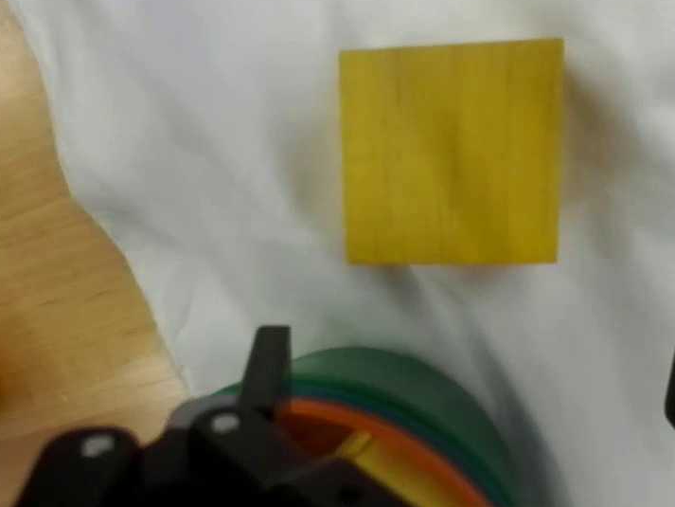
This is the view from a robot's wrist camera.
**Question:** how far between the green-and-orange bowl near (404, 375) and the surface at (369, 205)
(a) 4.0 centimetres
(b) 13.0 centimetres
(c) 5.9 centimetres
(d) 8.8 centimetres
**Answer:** (c)

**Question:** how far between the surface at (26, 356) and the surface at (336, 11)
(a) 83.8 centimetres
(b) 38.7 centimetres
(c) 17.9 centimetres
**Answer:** (c)

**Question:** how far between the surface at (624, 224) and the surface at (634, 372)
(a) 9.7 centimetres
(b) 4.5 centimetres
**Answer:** (b)

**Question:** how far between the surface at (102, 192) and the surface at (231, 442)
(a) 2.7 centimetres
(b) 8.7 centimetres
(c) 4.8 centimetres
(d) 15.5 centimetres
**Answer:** (d)

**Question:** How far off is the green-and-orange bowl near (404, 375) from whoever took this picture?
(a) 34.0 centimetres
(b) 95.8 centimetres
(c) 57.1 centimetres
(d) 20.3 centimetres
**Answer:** (d)

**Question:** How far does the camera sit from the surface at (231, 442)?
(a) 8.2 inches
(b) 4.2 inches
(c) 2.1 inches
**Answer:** (b)

